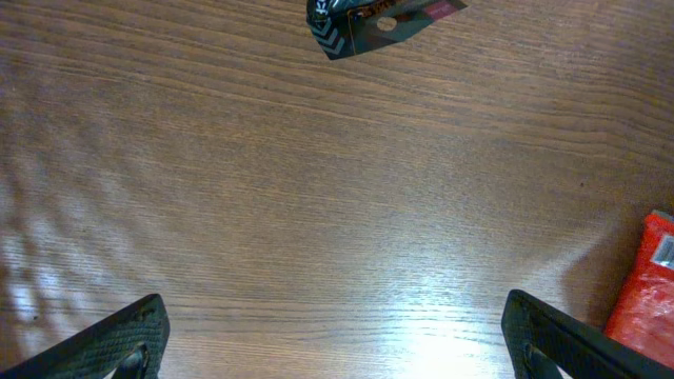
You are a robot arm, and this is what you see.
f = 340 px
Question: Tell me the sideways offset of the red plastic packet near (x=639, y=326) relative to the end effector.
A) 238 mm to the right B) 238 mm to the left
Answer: A) 238 mm to the right

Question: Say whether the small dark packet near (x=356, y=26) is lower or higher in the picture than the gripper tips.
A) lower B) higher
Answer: B) higher

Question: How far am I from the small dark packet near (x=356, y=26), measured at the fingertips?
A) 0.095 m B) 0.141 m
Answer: B) 0.141 m

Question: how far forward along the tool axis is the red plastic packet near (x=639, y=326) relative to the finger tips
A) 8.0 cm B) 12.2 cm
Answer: B) 12.2 cm

